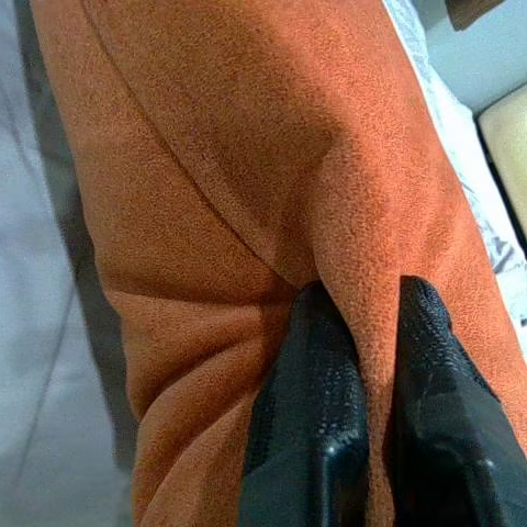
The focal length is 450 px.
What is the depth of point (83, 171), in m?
0.132
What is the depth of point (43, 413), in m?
0.152
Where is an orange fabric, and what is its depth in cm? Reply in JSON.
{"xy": [258, 153], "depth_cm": 9.5}
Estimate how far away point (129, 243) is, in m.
0.118
